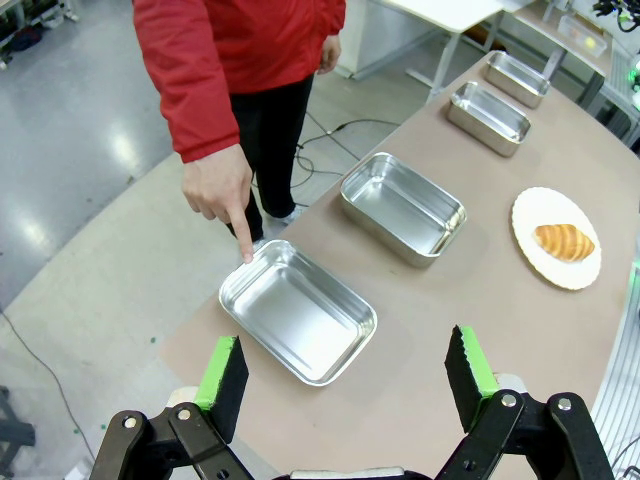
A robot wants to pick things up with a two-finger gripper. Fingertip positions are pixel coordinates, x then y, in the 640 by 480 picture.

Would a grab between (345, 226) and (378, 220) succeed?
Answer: Yes

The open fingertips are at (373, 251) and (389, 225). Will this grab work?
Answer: Yes

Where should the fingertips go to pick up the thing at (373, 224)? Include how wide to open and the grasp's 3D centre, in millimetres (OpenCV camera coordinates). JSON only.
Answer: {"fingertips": [[378, 255], [393, 228]], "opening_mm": 56, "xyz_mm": [98, -6, 539]}

